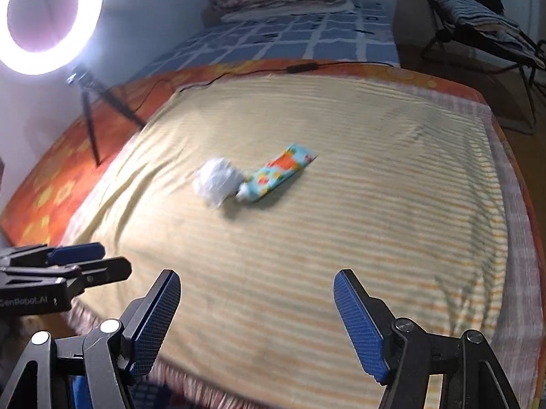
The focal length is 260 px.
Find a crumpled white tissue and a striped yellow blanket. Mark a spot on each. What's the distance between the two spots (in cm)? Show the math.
Crumpled white tissue: at (218, 180), depth ≈ 28.2 cm
Striped yellow blanket: at (348, 220), depth ≈ 25.3 cm
Offset across the image ≈ 14.0 cm
Depth offset = 28.2 - 25.3 = 2.9 cm
Total distance = √(offset across the image² + depth offset²) = √(14.0² + 2.9²) = 14.3 cm
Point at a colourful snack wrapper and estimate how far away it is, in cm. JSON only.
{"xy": [278, 176], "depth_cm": 29.5}
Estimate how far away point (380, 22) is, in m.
0.779
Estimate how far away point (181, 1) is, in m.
1.005
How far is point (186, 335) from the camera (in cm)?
21.4
